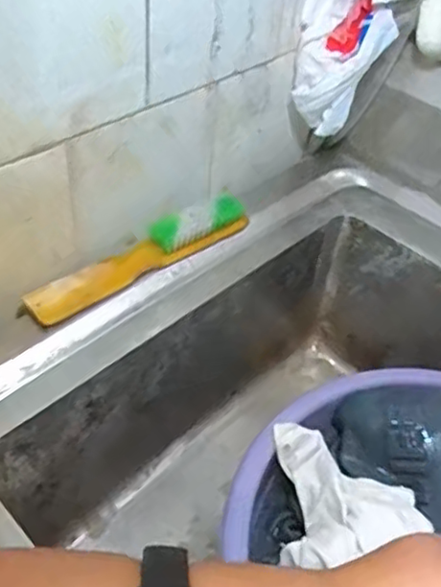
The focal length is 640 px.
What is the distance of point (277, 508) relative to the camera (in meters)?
0.507

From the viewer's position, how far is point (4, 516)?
1.305ft

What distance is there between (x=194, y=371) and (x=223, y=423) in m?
0.097

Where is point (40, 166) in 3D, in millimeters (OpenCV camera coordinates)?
(-129, -91, 452)

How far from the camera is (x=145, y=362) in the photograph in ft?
1.676

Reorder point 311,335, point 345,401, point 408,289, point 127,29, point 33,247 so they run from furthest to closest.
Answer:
point 311,335, point 408,289, point 345,401, point 33,247, point 127,29

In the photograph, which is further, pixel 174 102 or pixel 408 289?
pixel 408 289

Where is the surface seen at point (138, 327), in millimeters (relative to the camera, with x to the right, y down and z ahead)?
(-64, 26, 498)

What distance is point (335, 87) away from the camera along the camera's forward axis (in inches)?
22.46

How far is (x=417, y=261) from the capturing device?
59.9cm

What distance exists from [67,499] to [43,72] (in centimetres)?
34.4

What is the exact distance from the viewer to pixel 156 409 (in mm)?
581

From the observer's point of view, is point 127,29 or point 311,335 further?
point 311,335

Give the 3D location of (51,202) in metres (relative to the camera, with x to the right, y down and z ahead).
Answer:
(-0.127, -0.068, 0.476)

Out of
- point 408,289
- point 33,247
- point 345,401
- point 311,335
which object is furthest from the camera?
point 311,335

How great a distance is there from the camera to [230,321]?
1.946ft

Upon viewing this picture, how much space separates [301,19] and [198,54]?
0.407 ft

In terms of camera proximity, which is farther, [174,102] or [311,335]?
[311,335]

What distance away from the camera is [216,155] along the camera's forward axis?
0.593 meters

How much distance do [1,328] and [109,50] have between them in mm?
223

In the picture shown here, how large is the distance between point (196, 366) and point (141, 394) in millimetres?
68

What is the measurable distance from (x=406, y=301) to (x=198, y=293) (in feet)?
0.745

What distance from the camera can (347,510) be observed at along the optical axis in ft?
1.457
